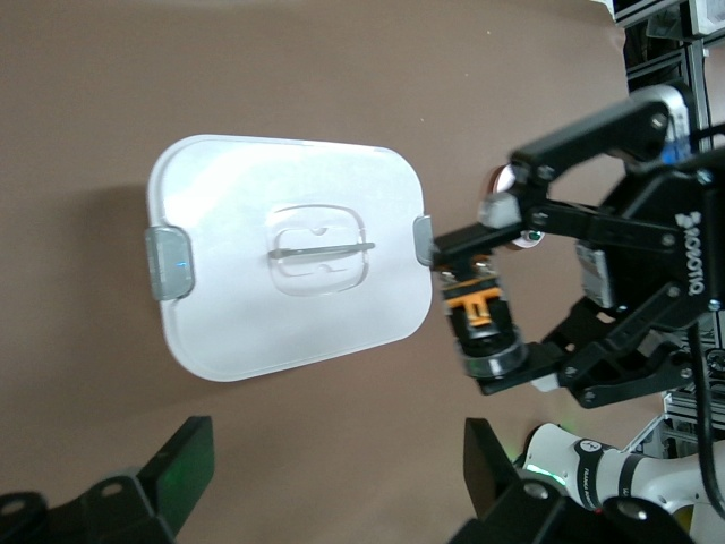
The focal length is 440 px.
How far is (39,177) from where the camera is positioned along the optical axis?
0.457 metres

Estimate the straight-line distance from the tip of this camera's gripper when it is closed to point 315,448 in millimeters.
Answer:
515

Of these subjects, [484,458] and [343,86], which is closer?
[484,458]

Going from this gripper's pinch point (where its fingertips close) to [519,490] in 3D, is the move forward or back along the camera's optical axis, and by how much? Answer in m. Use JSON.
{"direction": "back", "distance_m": 0.057}

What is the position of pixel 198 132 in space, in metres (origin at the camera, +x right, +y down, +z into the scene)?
(-0.212, -0.184, 0.554)

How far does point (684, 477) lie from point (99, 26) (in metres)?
1.089

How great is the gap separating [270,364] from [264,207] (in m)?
0.157

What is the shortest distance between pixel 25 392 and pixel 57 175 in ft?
0.754

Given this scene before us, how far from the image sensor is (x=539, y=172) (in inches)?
7.11

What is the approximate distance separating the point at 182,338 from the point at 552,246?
0.863 m

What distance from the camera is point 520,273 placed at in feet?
3.070

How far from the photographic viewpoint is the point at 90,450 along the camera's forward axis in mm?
478

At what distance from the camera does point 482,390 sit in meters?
0.217

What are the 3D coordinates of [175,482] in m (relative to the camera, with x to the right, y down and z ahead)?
(-0.053, 0.057, 0.121)

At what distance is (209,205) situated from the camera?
40.8 centimetres

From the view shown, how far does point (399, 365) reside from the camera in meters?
0.736

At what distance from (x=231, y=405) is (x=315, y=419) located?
0.130 metres

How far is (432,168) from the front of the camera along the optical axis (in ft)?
2.590

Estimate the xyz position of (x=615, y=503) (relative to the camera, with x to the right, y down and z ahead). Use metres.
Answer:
(0.058, 0.053, 0.101)

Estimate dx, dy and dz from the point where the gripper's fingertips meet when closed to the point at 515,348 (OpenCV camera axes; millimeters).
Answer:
(83, -28, 48)

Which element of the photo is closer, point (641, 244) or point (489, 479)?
point (489, 479)

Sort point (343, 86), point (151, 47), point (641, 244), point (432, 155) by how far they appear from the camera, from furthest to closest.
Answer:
point (432, 155), point (343, 86), point (151, 47), point (641, 244)

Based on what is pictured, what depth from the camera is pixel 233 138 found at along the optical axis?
42.5 cm

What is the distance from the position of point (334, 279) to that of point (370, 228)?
78mm

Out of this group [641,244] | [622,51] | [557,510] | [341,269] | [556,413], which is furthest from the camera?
[622,51]

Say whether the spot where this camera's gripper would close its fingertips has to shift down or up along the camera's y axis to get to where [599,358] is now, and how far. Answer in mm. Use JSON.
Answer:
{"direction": "up", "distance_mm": 23}

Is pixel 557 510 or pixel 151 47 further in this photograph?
pixel 151 47
